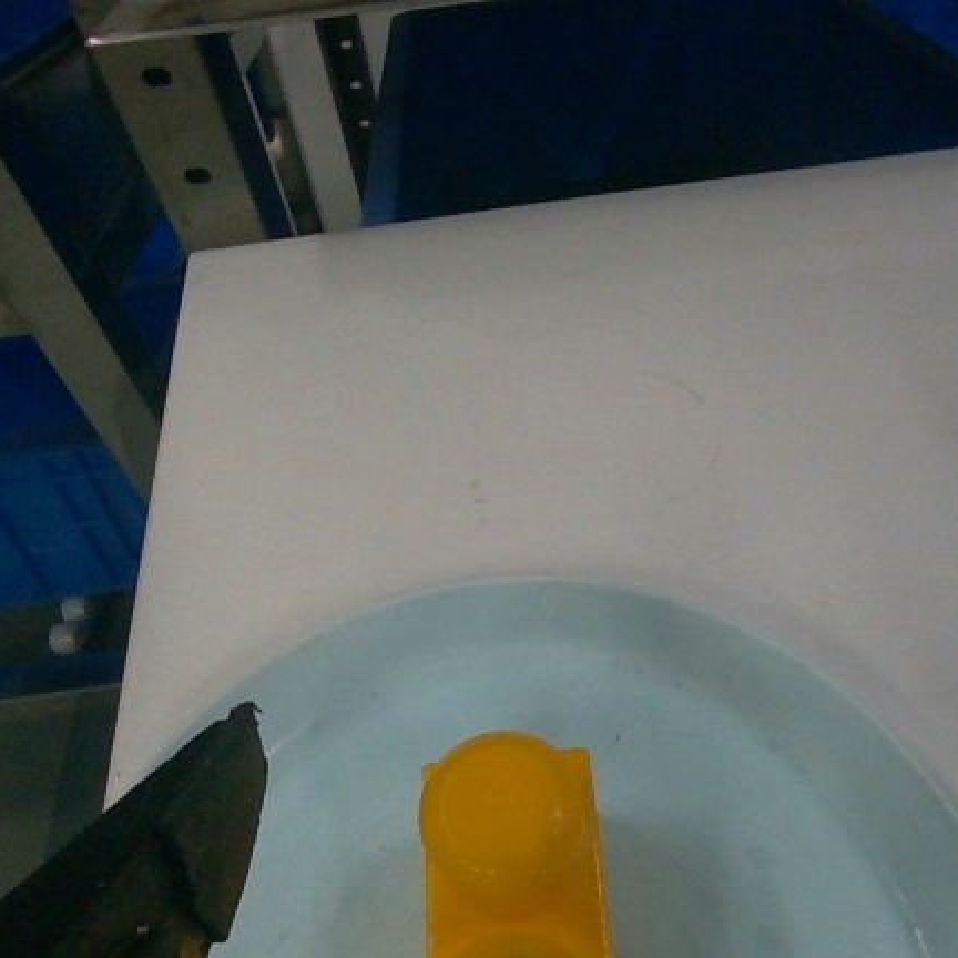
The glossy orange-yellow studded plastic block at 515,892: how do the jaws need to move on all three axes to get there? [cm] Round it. Should be 1 cm to the left, 4 cm down and 1 cm forward.
